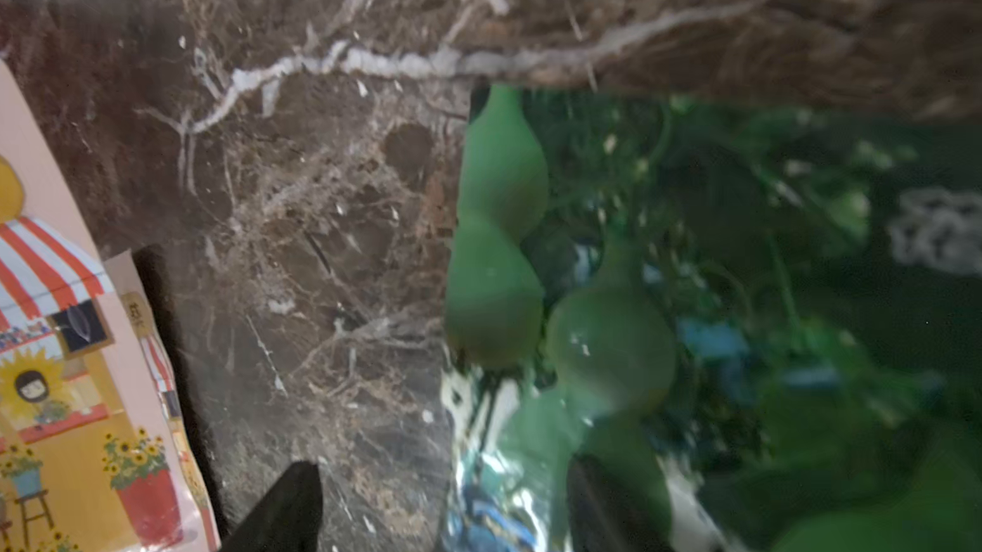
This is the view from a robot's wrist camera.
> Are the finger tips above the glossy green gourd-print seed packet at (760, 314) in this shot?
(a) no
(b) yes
a
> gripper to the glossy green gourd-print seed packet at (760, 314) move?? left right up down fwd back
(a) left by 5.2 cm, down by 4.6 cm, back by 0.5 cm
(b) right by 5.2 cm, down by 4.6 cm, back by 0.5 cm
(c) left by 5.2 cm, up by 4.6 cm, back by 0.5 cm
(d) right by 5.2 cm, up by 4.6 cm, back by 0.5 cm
d
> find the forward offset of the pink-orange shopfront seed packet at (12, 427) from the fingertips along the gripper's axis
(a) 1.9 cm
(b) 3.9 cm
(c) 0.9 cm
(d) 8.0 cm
b
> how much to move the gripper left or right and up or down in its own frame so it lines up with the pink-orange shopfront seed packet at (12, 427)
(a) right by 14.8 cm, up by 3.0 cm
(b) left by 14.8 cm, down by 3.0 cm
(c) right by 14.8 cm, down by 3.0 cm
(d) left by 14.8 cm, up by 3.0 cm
b
